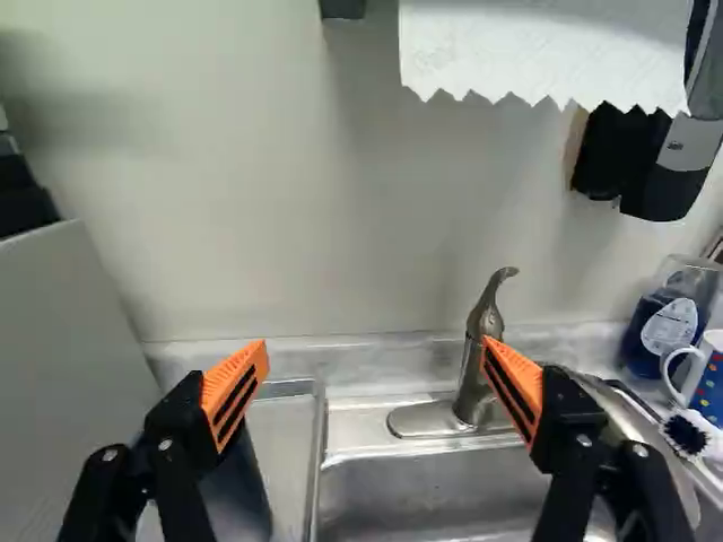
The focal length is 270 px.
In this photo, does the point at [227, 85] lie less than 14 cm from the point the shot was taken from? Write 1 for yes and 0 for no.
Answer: 0
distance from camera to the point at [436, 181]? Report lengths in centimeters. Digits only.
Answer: 37.7
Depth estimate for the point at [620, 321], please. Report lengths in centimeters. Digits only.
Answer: 50.5
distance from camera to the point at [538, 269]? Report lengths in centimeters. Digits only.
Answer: 45.0
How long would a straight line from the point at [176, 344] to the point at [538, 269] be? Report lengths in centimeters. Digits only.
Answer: 61.6
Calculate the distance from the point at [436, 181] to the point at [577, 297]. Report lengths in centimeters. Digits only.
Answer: 34.3
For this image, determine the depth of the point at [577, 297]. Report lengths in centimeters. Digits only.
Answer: 48.3
